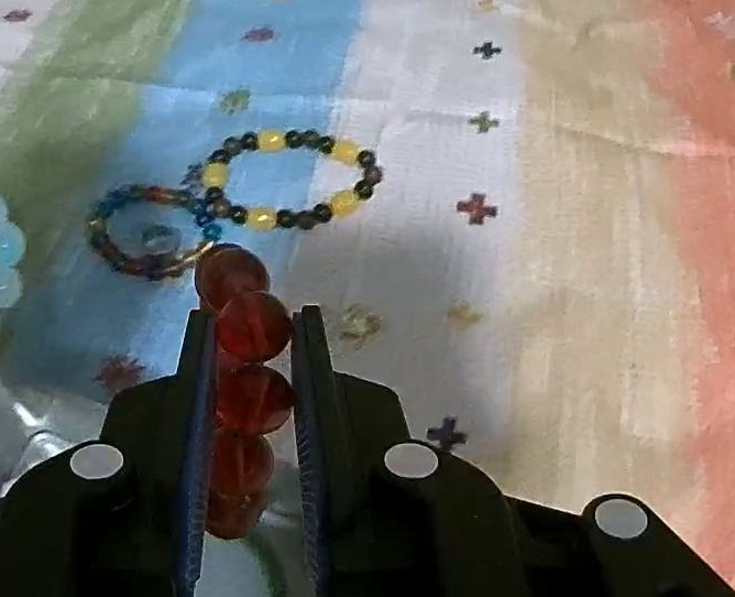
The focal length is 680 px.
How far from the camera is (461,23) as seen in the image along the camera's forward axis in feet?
1.318

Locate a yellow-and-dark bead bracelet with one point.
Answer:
[289, 178]

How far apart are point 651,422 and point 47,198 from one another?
0.317 m

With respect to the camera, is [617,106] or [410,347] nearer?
[410,347]

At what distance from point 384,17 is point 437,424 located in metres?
0.266

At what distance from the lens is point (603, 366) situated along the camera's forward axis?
0.944 ft

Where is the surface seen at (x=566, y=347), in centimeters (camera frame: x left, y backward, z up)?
(-8.8, -29.2, -2.4)

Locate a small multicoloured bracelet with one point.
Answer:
(146, 238)

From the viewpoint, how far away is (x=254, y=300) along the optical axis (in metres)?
0.122

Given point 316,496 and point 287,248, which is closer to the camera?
point 316,496

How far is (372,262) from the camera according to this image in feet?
1.033

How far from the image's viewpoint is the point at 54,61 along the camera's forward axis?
0.385 m

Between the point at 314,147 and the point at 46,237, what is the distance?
14.8 centimetres

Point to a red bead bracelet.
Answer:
(254, 390)

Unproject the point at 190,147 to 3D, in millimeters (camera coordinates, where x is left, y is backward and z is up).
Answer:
(95, -351, 81)

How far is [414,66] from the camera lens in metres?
0.381

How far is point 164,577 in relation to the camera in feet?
0.227

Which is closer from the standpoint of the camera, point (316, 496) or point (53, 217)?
point (316, 496)

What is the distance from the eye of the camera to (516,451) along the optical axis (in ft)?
0.880

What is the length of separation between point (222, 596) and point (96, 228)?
0.192 meters
